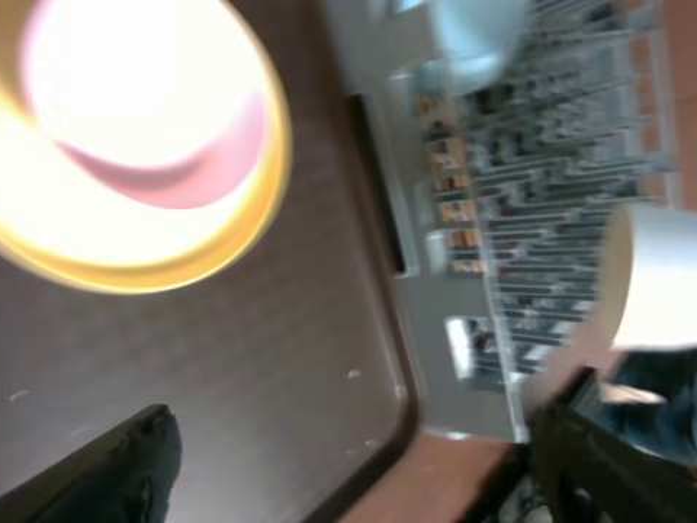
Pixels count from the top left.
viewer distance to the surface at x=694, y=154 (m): 0.752
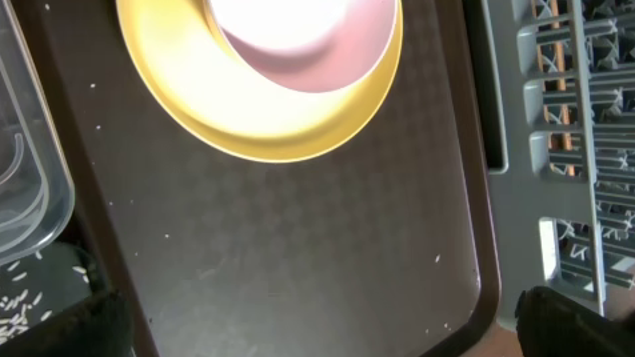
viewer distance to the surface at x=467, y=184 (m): 0.375
